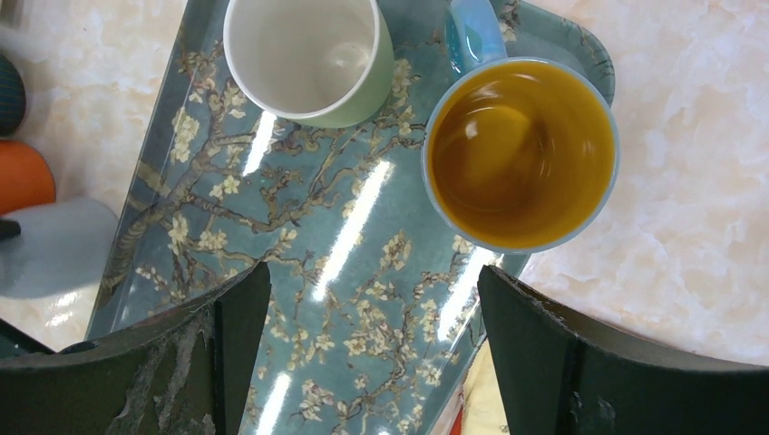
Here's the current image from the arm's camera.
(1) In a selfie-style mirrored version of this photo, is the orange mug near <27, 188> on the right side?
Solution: yes
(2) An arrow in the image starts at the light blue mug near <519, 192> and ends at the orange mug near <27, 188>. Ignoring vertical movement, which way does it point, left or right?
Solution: left
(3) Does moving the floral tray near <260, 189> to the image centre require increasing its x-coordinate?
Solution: yes
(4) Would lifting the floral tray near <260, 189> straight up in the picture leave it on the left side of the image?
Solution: yes
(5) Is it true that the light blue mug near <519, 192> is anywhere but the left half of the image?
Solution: yes
